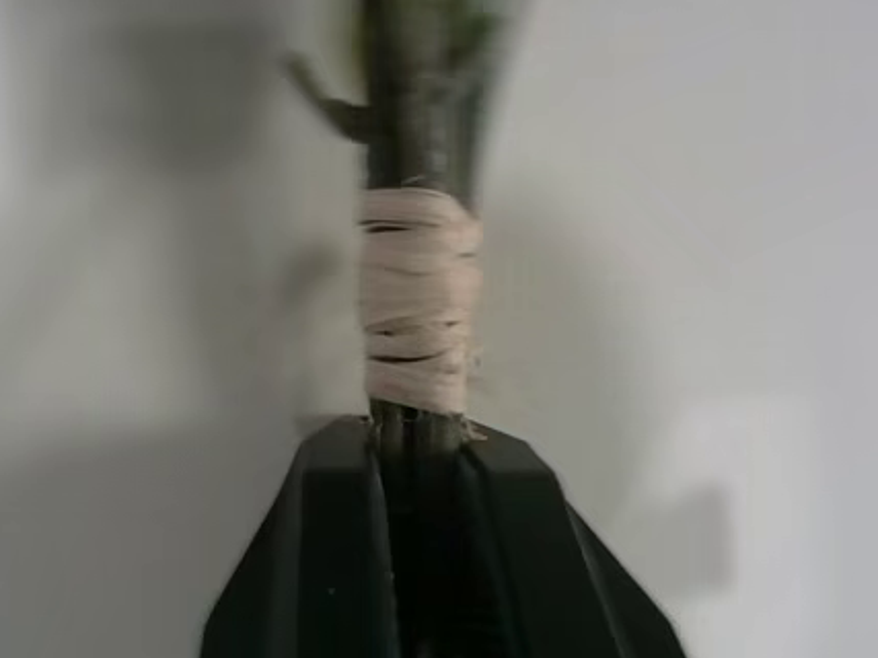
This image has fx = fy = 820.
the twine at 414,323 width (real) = 13 mm
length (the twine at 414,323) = 23 mm
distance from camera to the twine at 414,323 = 88 mm
